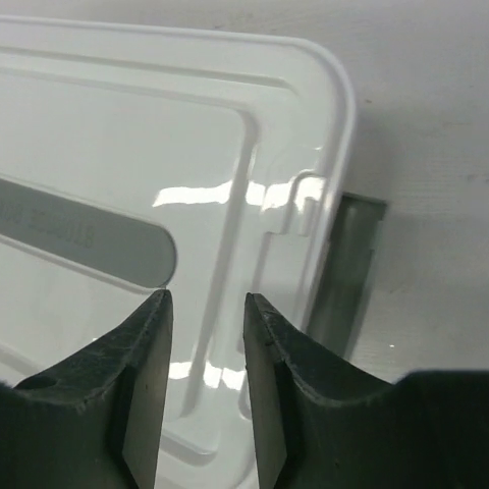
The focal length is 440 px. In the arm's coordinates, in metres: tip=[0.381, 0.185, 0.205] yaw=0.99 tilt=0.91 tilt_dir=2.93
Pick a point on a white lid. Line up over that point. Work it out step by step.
White lid: at (175, 127)
Spot straight below the gripper: (252, 282)
Offset right in the image ≈ -0.036 m
Offset up in the image ≈ 0.068 m
Image right, in the arm's axes = (cos(yaw), sin(yaw)) = (cos(0.99), sin(0.99)) = (0.549, 0.836)
Image up, in the arm's axes = (-sin(yaw), cos(yaw)) = (-0.836, 0.549)
Move = offset right × image right + offset up × image up = -0.036 × (0.549, 0.836) + 0.068 × (-0.836, 0.549) = (-0.077, 0.007) m
Target = tip + move = (0.381, 0.185) + (-0.077, 0.007) = (0.304, 0.192) m
Distance to move = √((-0.077)² + 0.007²) = 0.077 m
Lined up already (within 0.02 m)? 0.077 ≥ 0.02, so no
